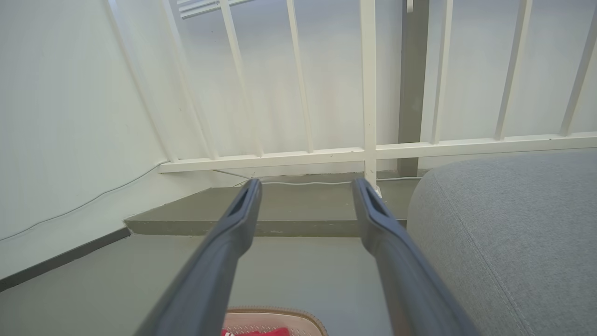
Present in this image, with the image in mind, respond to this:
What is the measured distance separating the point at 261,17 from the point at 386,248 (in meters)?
1.00

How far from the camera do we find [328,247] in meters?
0.75

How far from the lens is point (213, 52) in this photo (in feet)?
3.12

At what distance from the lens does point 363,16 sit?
60.3 centimetres

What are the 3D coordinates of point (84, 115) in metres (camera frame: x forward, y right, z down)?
(0.771, -0.752, -0.180)

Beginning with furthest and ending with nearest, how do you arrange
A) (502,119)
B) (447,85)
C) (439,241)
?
(447,85) → (502,119) → (439,241)

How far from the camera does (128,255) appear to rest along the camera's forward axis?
852mm

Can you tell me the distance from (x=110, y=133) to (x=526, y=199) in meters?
1.16

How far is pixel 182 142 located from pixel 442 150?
995mm

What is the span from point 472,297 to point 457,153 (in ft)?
1.87

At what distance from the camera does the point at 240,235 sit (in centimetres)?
8.4

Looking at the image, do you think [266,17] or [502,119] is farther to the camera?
[266,17]

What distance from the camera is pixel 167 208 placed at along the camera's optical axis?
981 millimetres

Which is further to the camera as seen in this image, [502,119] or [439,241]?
[502,119]

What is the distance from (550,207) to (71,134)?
123.9 centimetres

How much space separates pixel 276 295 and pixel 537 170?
627mm

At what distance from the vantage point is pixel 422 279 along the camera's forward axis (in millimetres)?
62

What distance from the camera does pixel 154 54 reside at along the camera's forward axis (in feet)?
2.73

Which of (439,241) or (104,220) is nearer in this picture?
(439,241)

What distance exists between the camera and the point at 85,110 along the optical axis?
768 mm

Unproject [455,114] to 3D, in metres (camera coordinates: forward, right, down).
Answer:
(0.869, 0.605, -0.203)

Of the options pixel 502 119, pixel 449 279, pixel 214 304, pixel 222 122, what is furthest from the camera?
pixel 222 122

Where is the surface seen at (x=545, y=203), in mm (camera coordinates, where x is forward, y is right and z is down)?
(299, 338, 50)
